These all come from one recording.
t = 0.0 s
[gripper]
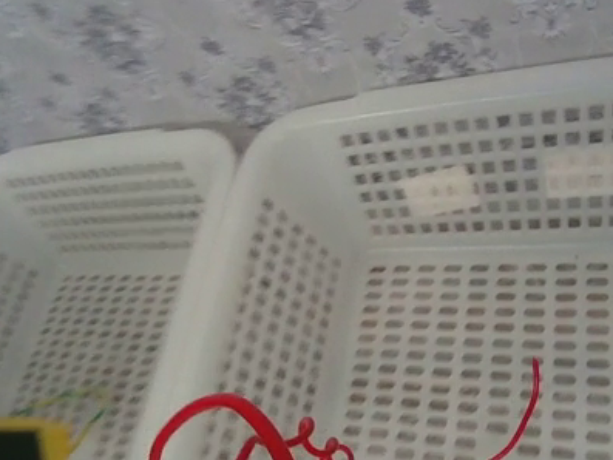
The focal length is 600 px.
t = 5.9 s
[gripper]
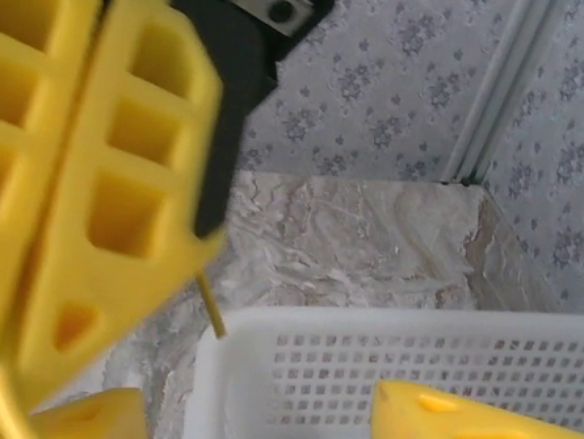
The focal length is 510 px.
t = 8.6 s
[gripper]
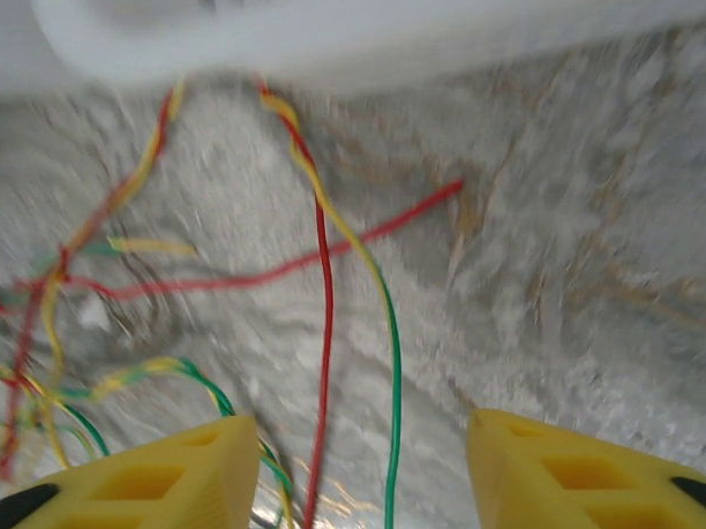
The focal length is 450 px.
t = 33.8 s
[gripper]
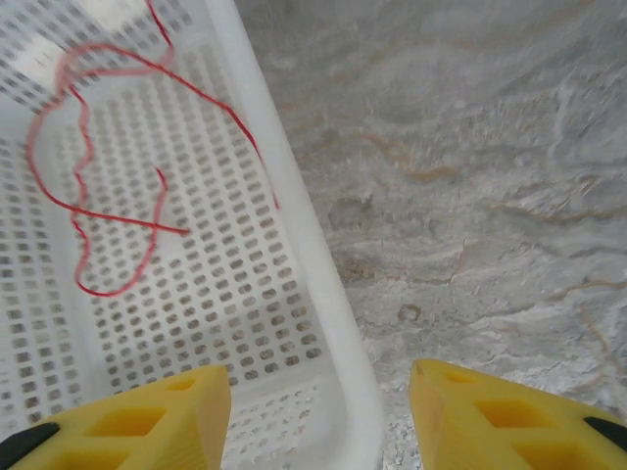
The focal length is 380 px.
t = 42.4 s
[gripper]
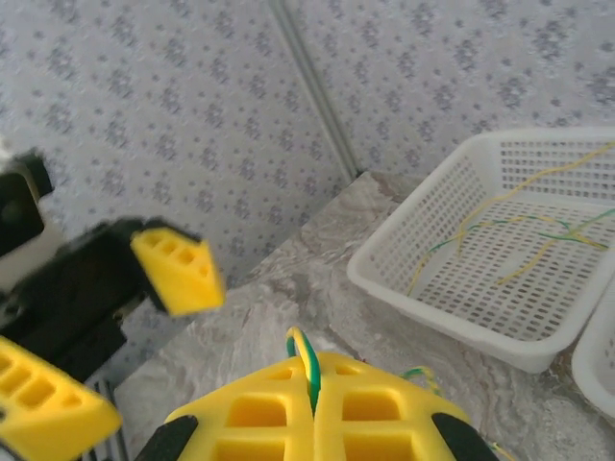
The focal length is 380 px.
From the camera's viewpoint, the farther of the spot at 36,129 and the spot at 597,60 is the spot at 36,129.
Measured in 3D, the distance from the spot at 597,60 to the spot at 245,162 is 0.605 metres.
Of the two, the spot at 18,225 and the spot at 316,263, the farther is the spot at 316,263.
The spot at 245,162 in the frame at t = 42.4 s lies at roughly 0.808 metres from the camera.
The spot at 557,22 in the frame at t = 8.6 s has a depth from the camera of 0.164 metres.
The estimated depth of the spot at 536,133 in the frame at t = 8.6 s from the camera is 0.169 metres.
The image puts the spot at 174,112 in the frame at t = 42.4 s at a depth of 0.703 metres.
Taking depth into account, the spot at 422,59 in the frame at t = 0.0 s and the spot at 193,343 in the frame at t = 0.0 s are 0.186 metres apart.
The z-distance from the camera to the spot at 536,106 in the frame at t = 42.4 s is 0.523 metres.
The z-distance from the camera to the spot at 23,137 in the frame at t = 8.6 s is 0.270 metres.
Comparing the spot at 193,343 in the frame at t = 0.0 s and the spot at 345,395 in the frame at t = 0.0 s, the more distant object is the spot at 345,395 in the frame at t = 0.0 s.
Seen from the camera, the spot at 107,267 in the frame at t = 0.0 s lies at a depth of 0.481 metres.
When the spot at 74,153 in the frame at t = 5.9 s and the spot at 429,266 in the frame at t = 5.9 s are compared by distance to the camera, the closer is the spot at 74,153 in the frame at t = 5.9 s.
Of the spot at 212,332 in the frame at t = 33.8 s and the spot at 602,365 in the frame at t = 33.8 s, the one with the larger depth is the spot at 212,332 in the frame at t = 33.8 s.
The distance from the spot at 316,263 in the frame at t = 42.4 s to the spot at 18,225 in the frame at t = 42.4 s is 0.558 metres.
